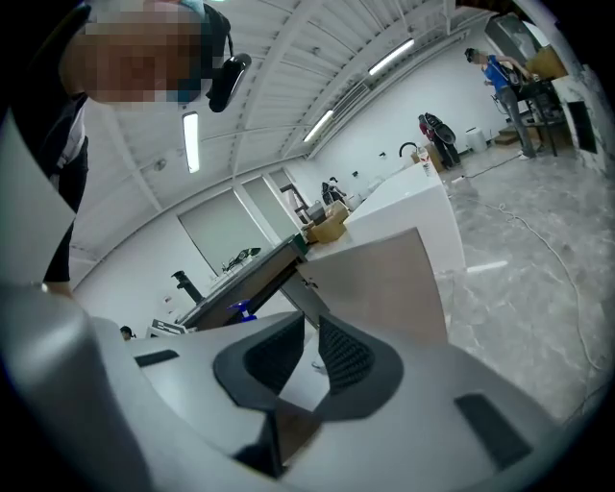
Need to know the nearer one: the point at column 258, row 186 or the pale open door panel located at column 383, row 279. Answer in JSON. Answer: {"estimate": "pale open door panel located at column 383, row 279"}
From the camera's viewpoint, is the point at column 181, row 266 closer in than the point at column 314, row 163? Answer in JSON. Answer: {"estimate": true}
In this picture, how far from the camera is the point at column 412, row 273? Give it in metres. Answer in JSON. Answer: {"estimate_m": 0.25}
